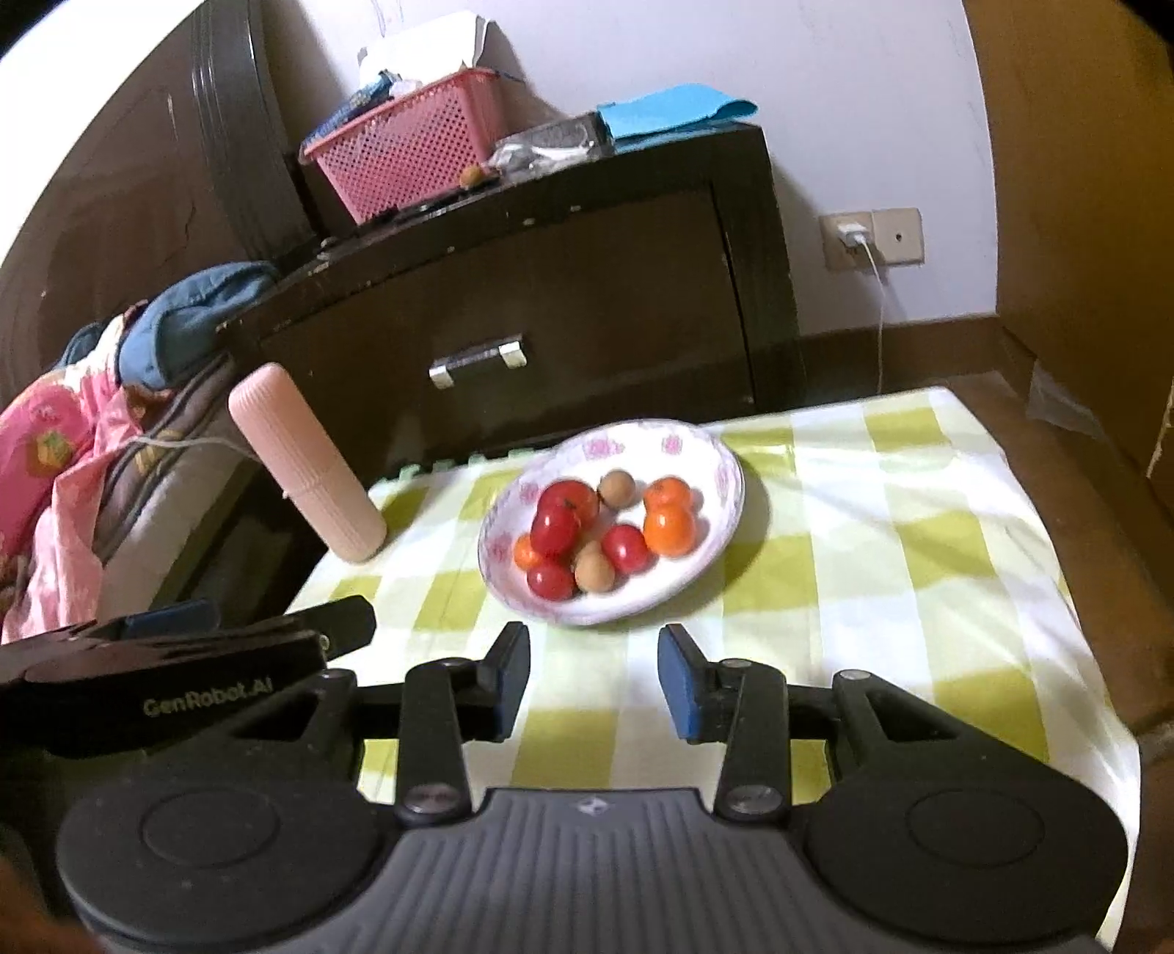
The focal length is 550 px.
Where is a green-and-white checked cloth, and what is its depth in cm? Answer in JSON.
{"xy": [890, 544], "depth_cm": 29.1}
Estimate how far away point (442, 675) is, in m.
0.09
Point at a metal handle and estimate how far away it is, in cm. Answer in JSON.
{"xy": [507, 349], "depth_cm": 44.7}
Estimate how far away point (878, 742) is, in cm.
6.5
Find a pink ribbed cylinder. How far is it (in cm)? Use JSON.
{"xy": [271, 412], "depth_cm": 36.7}
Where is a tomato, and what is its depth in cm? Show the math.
Pixel: (625, 548)
Edge pixels: (611, 527), (641, 570)
Span in the image = √((641 − 611)² + (570 − 527)²) = 52 px
Actual span ≈ 3.3 cm
Distance from the camera = focal length × actual span / span in the image = 550 × 3.3 / 52 = 34.9 cm
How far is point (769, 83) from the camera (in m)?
0.57
